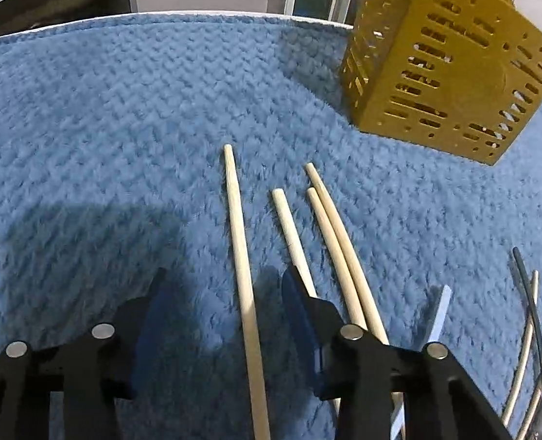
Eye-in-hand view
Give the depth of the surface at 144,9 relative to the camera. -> 675 mm
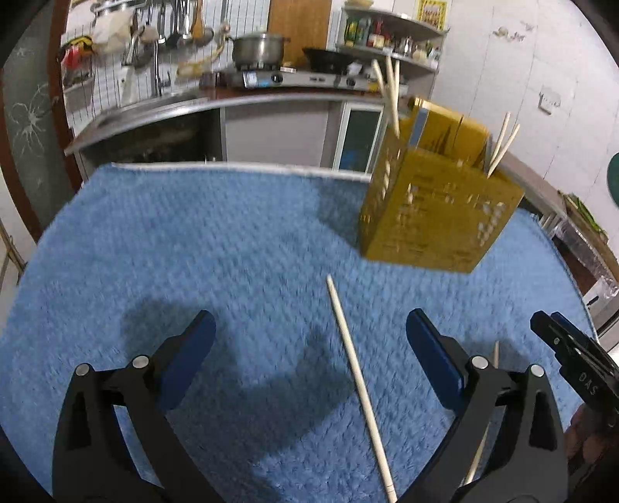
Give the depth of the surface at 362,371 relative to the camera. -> 164 mm
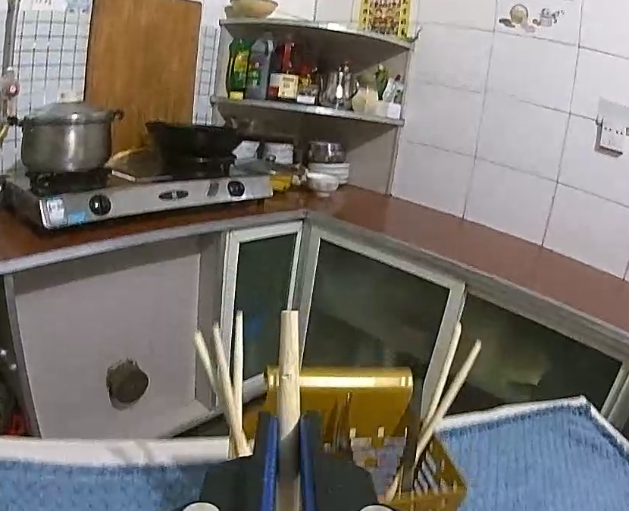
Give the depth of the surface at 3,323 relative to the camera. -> 823 mm
